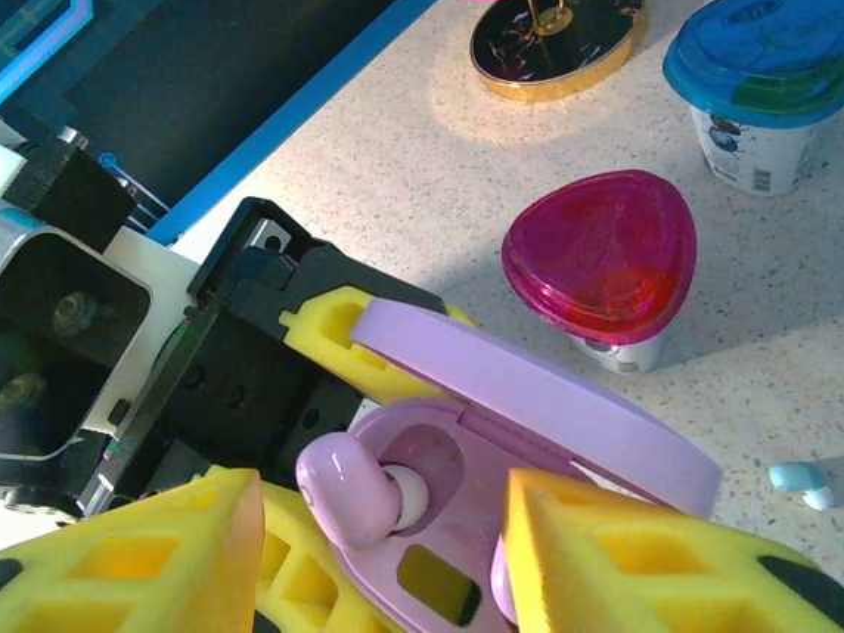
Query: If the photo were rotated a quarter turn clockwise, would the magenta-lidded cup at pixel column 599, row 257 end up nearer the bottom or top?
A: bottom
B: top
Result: A
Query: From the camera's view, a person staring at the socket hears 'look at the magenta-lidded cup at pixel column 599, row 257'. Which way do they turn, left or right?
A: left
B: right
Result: B
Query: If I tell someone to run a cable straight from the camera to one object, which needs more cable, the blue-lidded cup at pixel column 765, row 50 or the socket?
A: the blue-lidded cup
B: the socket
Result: A
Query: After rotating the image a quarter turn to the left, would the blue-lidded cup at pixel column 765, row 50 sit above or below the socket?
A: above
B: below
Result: A
